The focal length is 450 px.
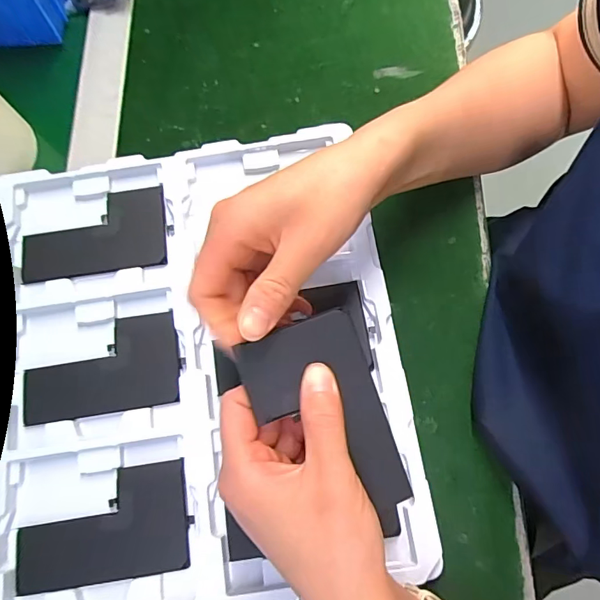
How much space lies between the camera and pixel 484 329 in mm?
327

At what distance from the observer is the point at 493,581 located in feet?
0.928

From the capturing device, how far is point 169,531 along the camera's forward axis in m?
0.282

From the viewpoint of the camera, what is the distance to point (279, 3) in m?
0.414

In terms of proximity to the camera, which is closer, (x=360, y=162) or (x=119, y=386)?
(x=360, y=162)

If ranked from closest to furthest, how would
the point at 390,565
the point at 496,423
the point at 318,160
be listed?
the point at 318,160
the point at 390,565
the point at 496,423

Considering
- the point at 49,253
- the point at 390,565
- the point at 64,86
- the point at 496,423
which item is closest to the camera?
the point at 390,565

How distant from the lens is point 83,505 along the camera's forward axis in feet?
0.949

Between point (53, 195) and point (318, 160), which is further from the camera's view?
point (53, 195)

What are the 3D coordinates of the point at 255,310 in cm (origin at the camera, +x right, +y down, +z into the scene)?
(-2.1, 0.5, 21.5)

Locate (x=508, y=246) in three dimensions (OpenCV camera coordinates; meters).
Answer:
(0.156, -0.040, 0.337)

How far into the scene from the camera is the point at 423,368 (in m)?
0.323

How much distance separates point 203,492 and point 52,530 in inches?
3.91

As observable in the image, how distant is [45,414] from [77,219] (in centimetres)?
14.6

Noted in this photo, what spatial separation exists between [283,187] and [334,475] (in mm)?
137

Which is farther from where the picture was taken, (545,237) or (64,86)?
(64,86)

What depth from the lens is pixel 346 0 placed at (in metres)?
0.417

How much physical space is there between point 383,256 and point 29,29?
0.372 meters

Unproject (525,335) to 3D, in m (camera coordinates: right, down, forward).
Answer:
(0.144, 0.023, 0.288)

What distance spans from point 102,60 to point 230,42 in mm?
118

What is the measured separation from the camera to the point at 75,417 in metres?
0.304

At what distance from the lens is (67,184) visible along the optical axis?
352 millimetres
